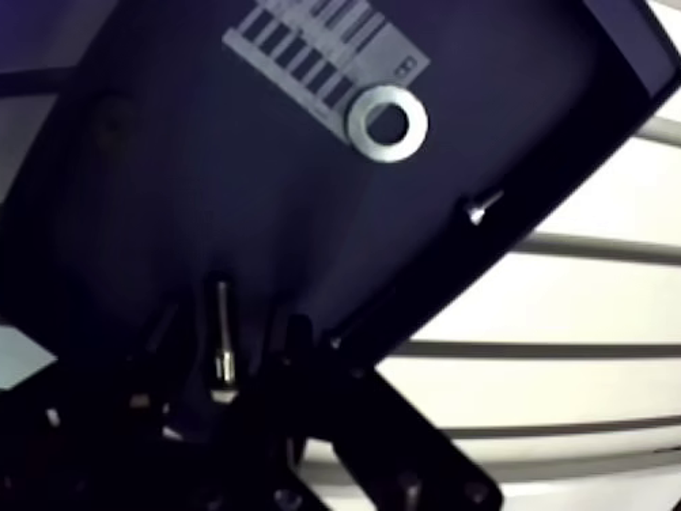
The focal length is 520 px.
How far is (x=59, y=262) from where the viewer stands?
17.2 centimetres

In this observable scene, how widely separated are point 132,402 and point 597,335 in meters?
0.18

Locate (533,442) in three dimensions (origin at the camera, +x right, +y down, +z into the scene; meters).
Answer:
(0.097, 0.093, 0.236)

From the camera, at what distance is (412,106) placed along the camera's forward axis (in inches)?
5.81

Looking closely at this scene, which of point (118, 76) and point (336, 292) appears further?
point (336, 292)

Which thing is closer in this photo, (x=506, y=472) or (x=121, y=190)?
(x=121, y=190)

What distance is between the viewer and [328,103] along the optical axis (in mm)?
149

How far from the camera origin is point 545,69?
0.14 metres

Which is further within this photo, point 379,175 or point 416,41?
point 379,175

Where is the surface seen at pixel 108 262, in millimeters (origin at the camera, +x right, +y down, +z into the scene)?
(-83, 2, 173)

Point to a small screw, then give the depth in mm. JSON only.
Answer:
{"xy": [481, 207], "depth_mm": 162}

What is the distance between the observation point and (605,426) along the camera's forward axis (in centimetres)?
23.8

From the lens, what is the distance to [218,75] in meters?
0.14

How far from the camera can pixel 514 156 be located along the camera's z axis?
0.516 ft

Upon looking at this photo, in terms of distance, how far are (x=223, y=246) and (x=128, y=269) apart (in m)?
0.04

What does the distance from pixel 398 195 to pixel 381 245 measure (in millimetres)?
19

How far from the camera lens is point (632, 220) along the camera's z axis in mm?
177

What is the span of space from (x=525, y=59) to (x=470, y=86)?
0.064ft
